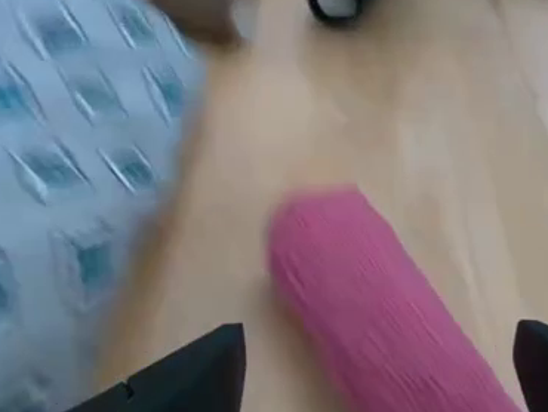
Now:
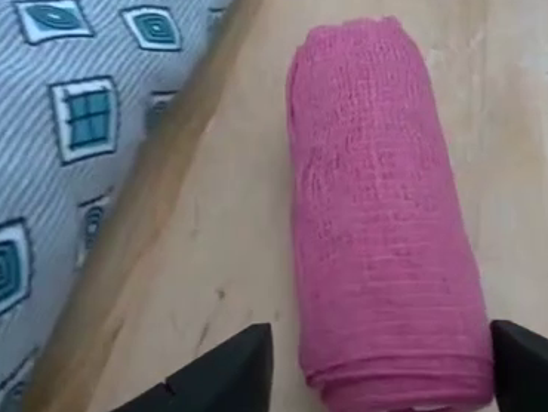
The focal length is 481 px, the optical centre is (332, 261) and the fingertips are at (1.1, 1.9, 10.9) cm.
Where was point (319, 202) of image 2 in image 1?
[324, 337]
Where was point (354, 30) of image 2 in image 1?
[330, 199]
